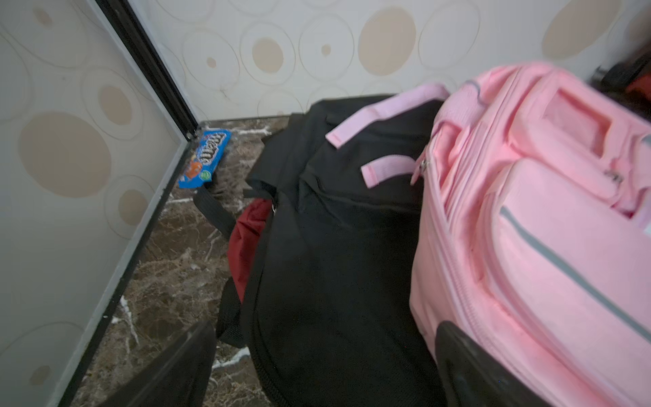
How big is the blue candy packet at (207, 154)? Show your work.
Physical size: about 12.2 cm
Opposite edges: (191, 188), (221, 129)
Size in the image = sqrt((221 - 191)^2 + (188 - 129)^2) = 66 px
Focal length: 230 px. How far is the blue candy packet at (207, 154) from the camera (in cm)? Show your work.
Depth = focal length * physical size / size in the image = 230 * 12.2 / 66 = 42.5 cm
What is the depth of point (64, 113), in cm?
31.4
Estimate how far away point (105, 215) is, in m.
0.352
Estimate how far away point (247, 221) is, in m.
0.266
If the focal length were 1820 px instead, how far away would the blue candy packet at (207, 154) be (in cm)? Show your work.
Depth = focal length * physical size / size in the image = 1820 * 12.2 / 66 = 336.4 cm
